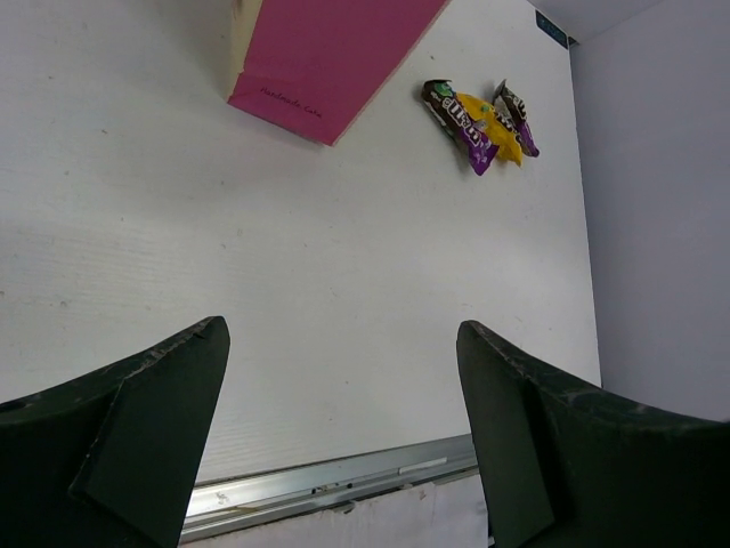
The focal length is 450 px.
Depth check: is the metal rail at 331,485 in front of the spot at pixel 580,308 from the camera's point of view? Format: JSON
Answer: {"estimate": true}
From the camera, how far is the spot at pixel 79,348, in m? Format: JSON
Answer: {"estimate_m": 0.307}
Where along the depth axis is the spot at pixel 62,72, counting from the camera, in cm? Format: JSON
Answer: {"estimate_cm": 32.2}
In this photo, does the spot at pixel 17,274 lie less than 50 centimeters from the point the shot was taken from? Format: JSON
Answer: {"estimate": true}
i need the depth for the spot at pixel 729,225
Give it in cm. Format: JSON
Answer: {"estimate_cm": 67.7}
